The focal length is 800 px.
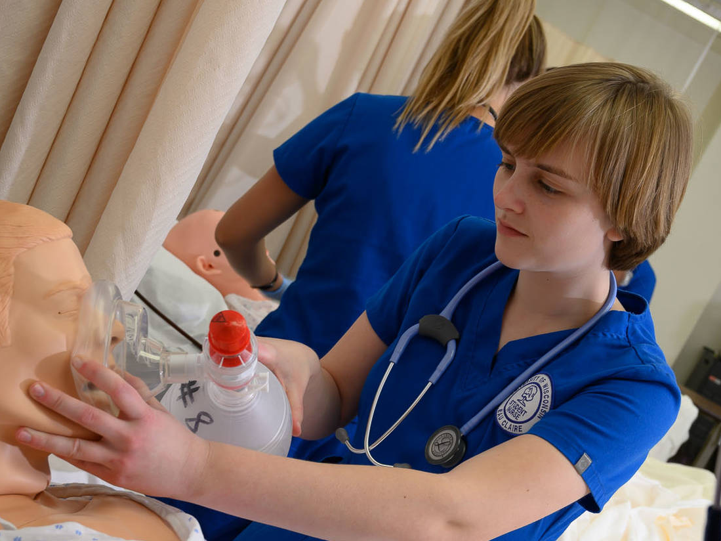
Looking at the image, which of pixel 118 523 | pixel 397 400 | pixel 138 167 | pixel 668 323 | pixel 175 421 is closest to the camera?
pixel 175 421

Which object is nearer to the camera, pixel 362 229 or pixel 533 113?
pixel 533 113

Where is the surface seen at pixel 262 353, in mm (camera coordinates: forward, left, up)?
(1183, 140, -121)

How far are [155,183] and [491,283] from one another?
2.06ft

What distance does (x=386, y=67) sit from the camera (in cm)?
298

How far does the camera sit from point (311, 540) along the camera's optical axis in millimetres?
1147

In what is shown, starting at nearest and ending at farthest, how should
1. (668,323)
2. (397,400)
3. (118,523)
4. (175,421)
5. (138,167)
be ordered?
(175,421), (118,523), (397,400), (138,167), (668,323)

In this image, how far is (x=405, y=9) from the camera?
2.94 meters

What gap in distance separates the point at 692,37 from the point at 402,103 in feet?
10.2

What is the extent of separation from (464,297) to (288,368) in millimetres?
308

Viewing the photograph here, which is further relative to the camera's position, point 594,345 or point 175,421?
point 594,345

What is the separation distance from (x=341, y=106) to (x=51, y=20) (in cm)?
57

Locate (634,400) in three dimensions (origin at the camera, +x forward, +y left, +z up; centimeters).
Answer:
(100, -35, -17)

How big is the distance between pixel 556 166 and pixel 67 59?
3.14ft

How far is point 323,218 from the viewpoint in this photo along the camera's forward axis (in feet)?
5.61

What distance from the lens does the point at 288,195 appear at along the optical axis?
176 cm

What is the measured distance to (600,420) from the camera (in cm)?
97

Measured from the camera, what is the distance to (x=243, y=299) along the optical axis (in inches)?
96.8

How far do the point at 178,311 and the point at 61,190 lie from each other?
0.68 m

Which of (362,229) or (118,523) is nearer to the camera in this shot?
(118,523)

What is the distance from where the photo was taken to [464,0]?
9.94 ft

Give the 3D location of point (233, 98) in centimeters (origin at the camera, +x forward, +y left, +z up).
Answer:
(150, 23, 32)

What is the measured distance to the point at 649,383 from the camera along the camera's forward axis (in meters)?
1.03
